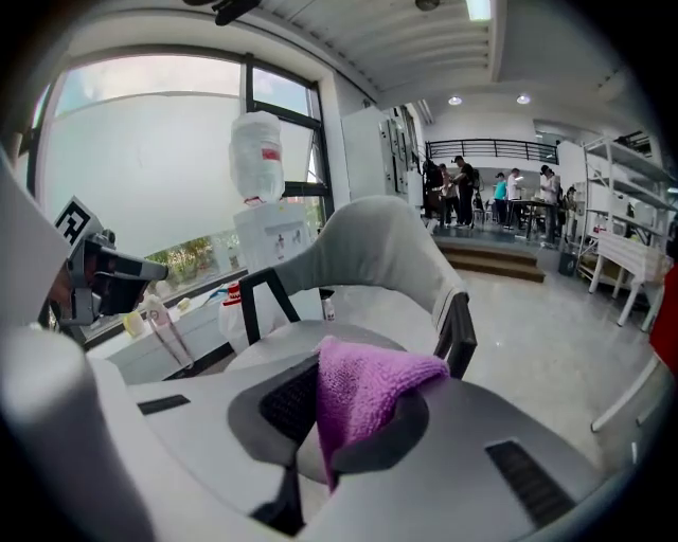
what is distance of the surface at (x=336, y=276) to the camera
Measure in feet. ~1.8 ft
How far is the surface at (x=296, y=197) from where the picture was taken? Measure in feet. ~5.1 ft
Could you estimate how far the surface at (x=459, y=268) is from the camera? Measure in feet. ~5.7 ft
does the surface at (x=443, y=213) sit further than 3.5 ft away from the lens yep
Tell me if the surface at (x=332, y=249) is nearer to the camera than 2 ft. yep
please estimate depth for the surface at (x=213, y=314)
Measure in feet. ~2.7 ft
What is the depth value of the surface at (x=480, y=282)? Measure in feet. ~4.5 ft
